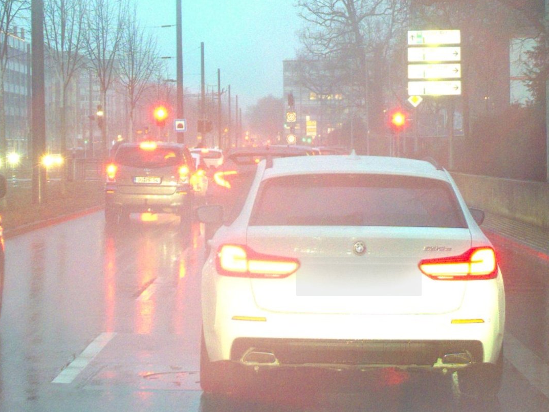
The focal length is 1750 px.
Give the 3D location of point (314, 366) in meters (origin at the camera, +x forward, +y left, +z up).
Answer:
(9.77, -0.22, -0.89)

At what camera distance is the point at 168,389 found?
9776 mm

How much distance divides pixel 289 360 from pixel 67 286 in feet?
4.30

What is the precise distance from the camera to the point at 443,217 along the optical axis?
9.79 m

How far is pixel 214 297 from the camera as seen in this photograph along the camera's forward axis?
979cm

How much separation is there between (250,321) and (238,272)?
0.30m

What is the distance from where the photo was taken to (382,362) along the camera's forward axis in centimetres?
974

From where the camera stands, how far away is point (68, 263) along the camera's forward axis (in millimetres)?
10613

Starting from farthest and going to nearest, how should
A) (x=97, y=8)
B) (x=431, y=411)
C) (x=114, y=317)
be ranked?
1. (x=97, y=8)
2. (x=114, y=317)
3. (x=431, y=411)

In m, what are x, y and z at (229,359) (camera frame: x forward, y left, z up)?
(9.84, 0.25, -0.85)

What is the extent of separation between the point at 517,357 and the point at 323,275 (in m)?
1.19

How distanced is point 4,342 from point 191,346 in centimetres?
141

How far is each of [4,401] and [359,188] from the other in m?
2.54

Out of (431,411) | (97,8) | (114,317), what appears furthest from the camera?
(97,8)

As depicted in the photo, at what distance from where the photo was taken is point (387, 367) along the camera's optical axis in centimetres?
982

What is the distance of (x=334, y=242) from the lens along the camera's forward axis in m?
9.79

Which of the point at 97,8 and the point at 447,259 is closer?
the point at 447,259

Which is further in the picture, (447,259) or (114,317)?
(114,317)

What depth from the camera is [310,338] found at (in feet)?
32.0

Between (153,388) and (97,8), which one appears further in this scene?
(97,8)

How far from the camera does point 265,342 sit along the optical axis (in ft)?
32.1

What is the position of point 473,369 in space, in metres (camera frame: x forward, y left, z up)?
(9.79, -1.11, -0.91)

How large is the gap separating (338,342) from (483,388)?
85 cm
